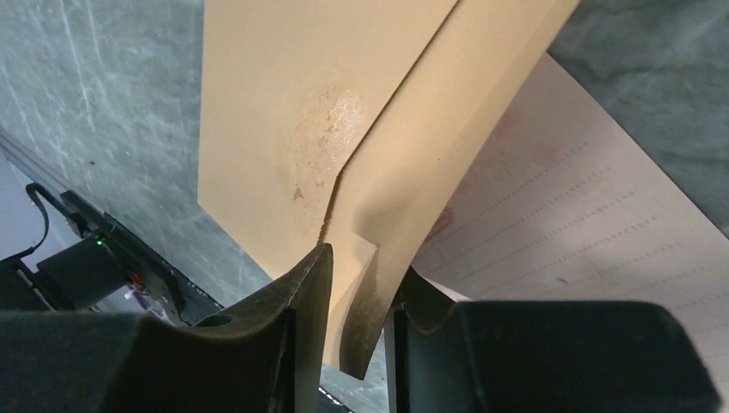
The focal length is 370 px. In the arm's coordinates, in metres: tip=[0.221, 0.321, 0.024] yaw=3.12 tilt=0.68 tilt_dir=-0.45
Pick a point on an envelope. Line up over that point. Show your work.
Envelope: at (360, 89)
Where the gripper would land: (368, 241)
Gap right in the picture ~ -0.002 m
Gap up in the picture ~ 0.062 m
Picture right, in the arm's axes = (cos(yaw), sin(yaw)) = (cos(3.12), sin(3.12)) = (-1.000, 0.022)
Picture up, in the arm's axes = (-sin(yaw), cos(yaw)) = (-0.022, -1.000)
Move = gap right * picture right + gap up * picture up = -0.002 * (-1.000, 0.022) + 0.062 * (-0.022, -1.000) = (0.001, -0.062) m
Target = tip + move = (0.221, 0.321) + (0.001, -0.062) = (0.222, 0.259) m
Length of the move = sqrt(0.001**2 + (-0.062)**2) = 0.062 m
Lined up already (within 0.02 m)? 0.062 >= 0.02, so no
